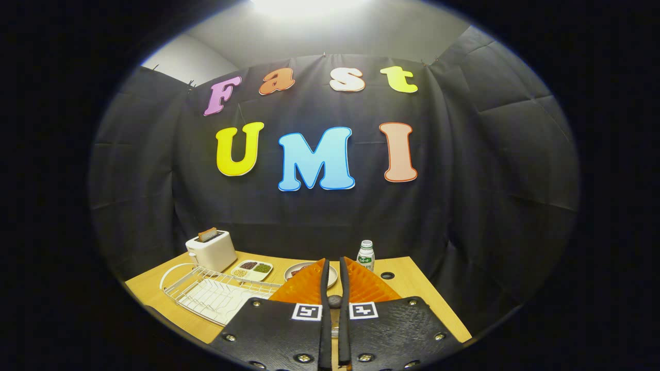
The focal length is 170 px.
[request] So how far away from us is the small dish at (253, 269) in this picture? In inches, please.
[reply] The camera is 22.6 inches from the small dish at (253, 269).
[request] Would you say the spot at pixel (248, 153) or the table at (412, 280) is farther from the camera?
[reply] I think the spot at pixel (248, 153).
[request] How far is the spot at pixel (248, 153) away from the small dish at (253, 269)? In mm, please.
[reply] It comes to 614 millimeters.
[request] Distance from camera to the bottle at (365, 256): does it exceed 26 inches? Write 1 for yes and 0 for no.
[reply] 0
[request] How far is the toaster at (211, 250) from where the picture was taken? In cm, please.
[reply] Roughly 48.8 centimeters from the viewpoint.
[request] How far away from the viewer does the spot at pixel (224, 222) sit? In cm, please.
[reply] 75.6 centimeters from the camera.
